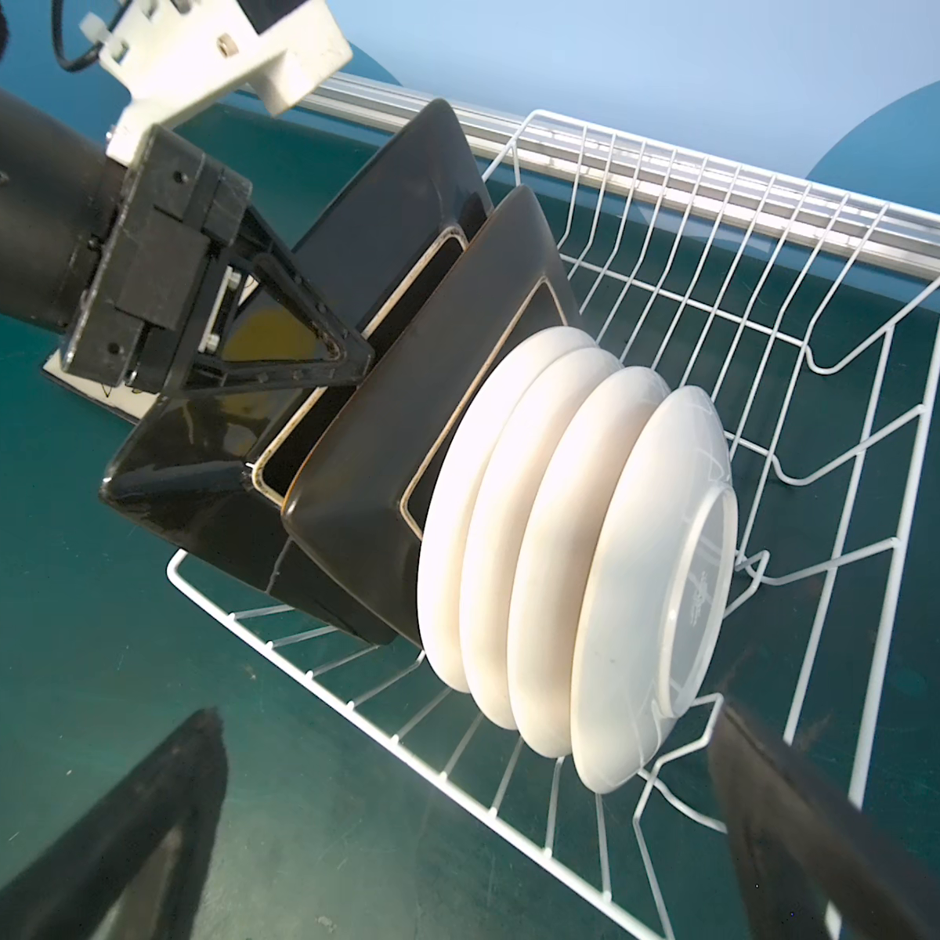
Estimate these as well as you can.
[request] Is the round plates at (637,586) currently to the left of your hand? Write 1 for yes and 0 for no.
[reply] 0
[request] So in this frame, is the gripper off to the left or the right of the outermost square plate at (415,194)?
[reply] right
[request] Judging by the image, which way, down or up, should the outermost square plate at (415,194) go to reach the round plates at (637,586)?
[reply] down
